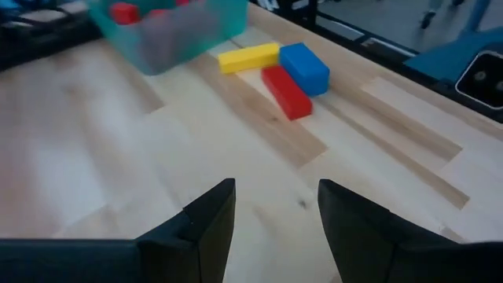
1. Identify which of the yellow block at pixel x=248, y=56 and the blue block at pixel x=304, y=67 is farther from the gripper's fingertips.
the yellow block
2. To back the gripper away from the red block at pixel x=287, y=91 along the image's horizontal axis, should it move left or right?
left
